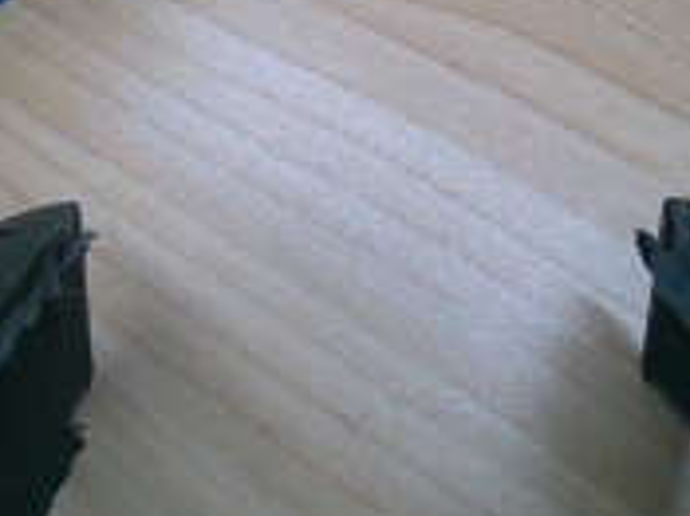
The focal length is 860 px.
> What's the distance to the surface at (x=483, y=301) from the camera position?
4.4 in
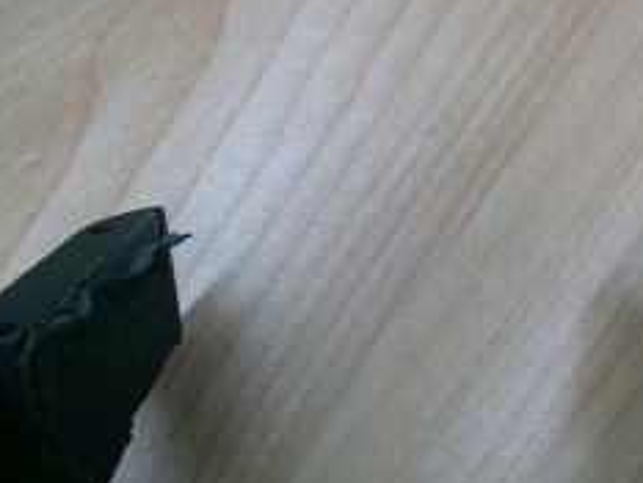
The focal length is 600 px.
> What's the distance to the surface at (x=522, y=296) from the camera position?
3.9 in
